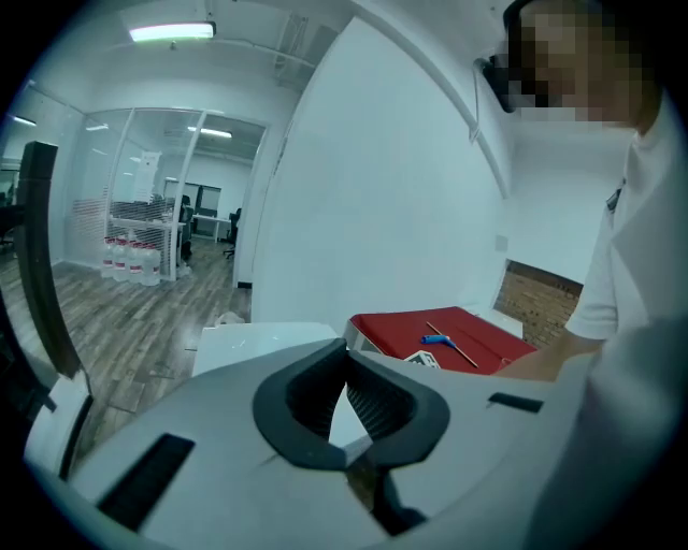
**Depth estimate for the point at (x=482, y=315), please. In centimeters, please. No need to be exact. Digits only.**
123

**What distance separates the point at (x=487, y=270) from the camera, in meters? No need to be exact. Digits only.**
1.55

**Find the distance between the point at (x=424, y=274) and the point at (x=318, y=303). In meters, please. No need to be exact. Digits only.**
0.63

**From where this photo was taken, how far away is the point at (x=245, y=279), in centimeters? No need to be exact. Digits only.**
209

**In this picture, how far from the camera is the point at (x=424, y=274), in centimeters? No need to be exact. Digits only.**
88

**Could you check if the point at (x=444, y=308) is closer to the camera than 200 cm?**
Yes.

